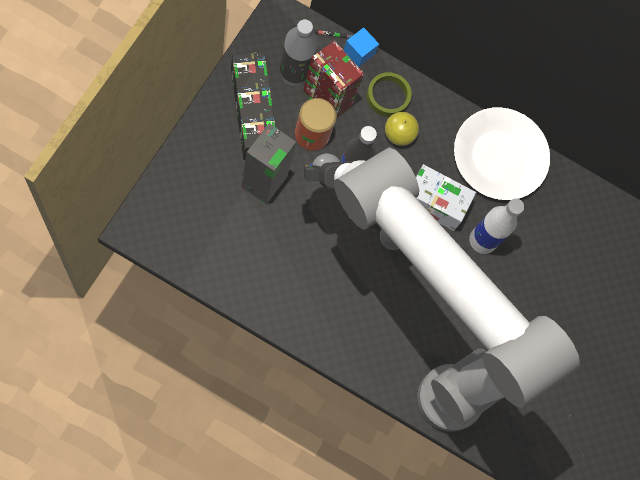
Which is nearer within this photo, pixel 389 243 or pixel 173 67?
pixel 389 243

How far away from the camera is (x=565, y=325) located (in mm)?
2172

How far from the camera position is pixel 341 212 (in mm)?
2181

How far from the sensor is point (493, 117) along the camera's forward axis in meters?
2.264

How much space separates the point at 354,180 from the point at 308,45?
0.460 m

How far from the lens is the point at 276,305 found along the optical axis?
2.112m

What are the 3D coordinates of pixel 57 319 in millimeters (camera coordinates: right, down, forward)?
(-693, 210, 2805)

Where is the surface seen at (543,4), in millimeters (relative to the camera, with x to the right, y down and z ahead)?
(507, -535, 2411)

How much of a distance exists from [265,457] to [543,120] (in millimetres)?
1160

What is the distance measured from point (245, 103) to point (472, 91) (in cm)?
96.3

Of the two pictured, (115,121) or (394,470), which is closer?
(115,121)

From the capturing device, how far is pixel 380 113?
224.3 centimetres

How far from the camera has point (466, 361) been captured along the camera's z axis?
1926 mm

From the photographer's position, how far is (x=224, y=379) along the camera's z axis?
281.3 cm

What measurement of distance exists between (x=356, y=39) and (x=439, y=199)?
39.1 cm

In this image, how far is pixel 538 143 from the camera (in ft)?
7.408

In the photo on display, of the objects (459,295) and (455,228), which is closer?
(459,295)
